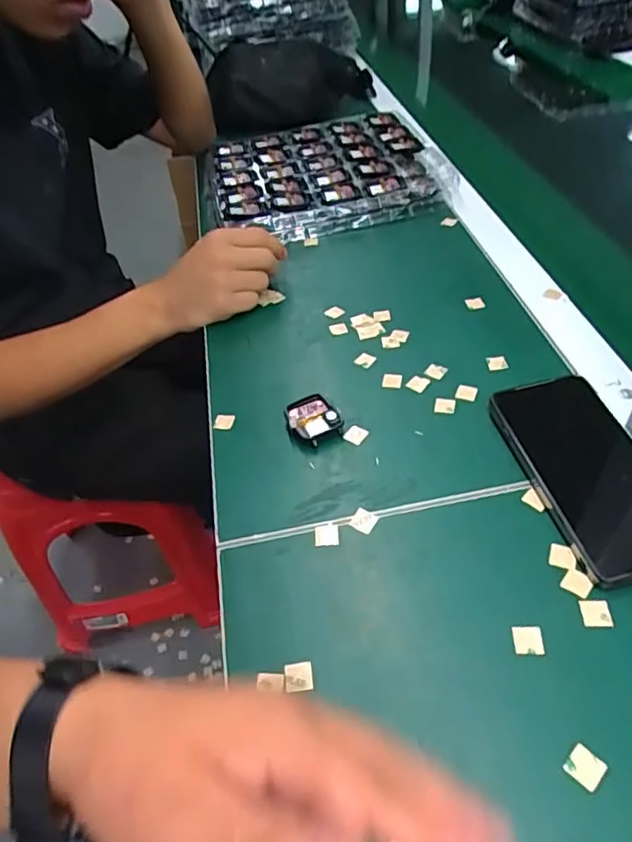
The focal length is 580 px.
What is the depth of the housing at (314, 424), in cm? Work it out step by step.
Endpoints: (288, 433), (337, 409)
Real size ≈ 4.3 cm
Size in the image = √((337 − 288)² + (433 − 409)²) = 55 px
Depth = focal length × real size / size in the image = 580 × 4.3 / 55 = 45.3 cm
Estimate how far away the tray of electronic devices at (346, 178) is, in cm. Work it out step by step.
Endpoints: (217, 218), (454, 172)
Real size ≈ 31.3 cm
Size in the image = √((454 − 217)² + (218 − 172)²) = 241 px
Depth = focal length × real size / size in the image = 580 × 31.3 / 241 = 75.3 cm
